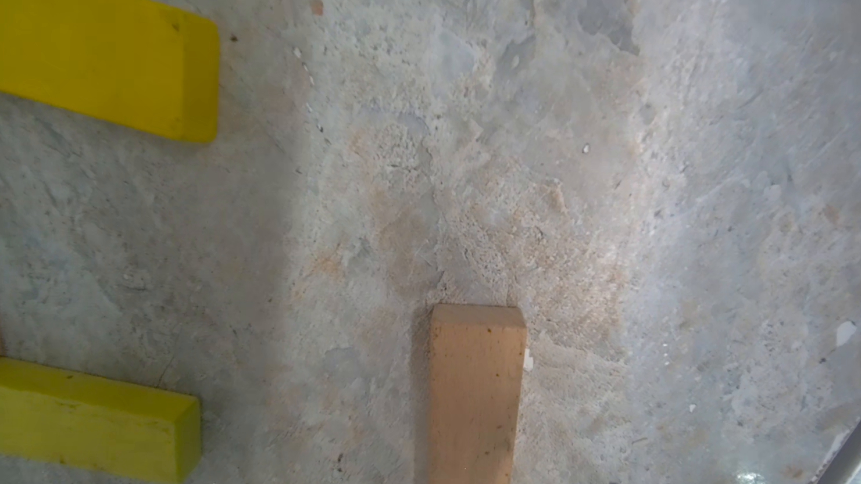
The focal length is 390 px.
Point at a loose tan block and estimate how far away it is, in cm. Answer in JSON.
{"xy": [474, 425], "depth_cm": 12.7}
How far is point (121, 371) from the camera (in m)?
0.136
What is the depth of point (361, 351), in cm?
13.3
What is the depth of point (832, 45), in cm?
10.6
